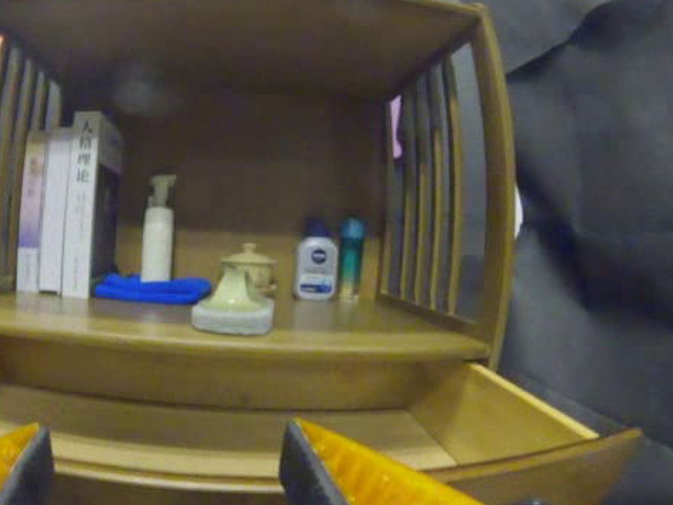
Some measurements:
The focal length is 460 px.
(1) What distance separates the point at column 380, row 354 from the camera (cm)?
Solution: ~39.4 cm.
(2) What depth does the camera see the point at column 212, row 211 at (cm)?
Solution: ~69.5 cm.
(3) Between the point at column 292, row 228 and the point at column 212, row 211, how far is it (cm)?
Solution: ~13.0 cm.
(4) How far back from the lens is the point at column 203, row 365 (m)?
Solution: ~0.454 m.
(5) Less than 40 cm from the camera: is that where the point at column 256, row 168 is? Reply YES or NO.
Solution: NO.
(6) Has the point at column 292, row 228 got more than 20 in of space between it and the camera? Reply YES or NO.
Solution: YES.
